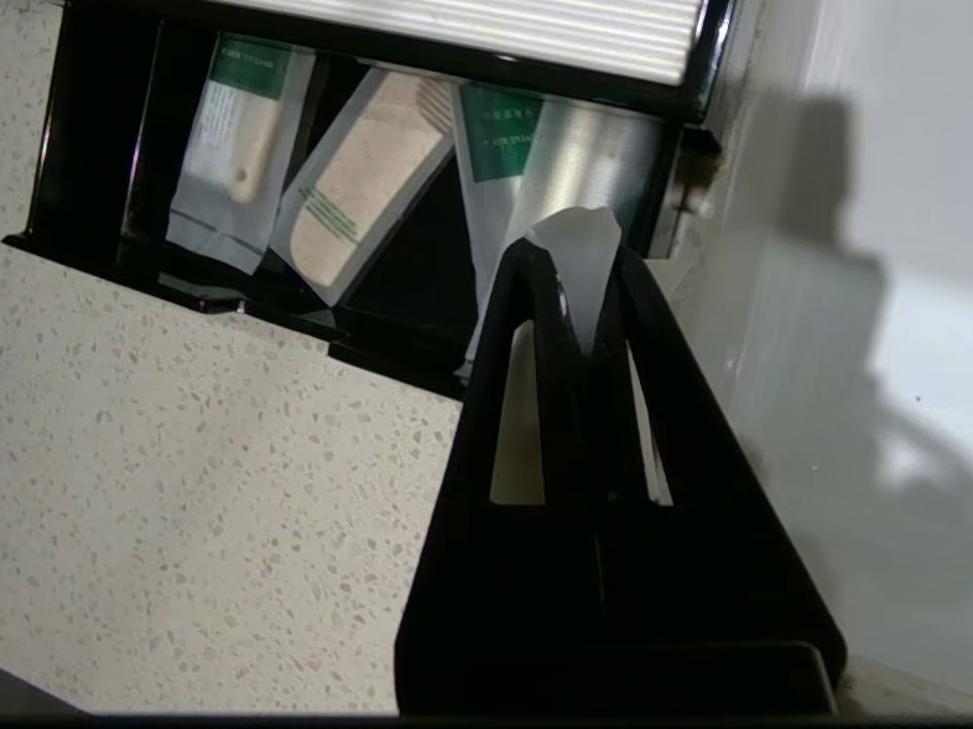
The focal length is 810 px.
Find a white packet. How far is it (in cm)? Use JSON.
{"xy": [379, 155], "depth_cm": 26.3}
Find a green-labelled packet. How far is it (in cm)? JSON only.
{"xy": [500, 114], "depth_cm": 23.0}
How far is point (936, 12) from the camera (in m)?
0.337
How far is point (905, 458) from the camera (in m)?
0.349
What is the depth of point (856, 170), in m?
0.352
